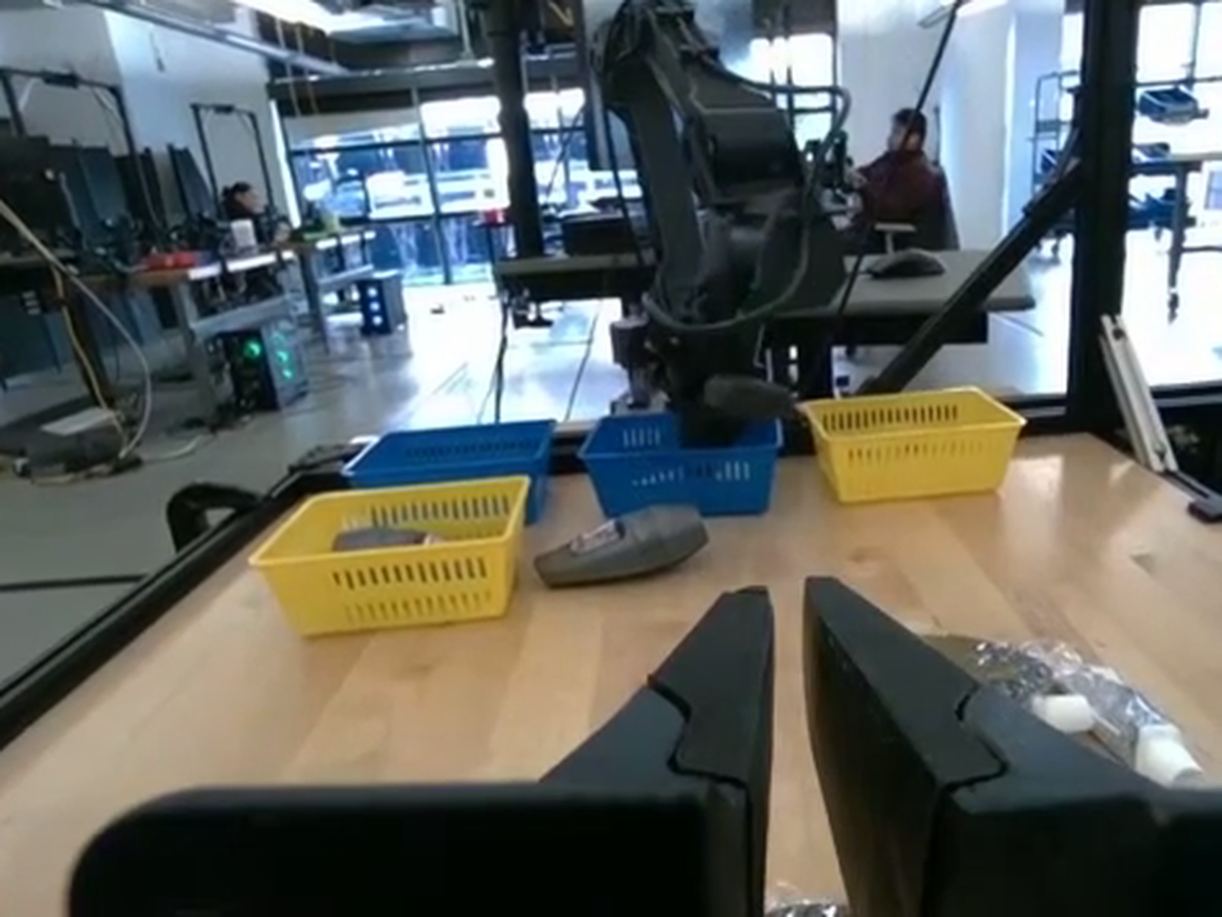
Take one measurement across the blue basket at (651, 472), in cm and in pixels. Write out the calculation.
True size ≈ 13.6 cm
Opposite edges: (588, 466), (775, 466)
Apparent size = 775 - 588 = 187 px
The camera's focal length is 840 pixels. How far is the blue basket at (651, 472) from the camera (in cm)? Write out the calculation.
Depth = focal length · true size / apparent size = 840 · 13.6 / 187 = 61.1 cm
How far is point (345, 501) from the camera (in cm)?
57.1
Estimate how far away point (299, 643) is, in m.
0.507
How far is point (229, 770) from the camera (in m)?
0.396
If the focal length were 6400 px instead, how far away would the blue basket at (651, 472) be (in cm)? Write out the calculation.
Depth = focal length · true size / apparent size = 6400 · 13.6 / 187 = 465.5 cm
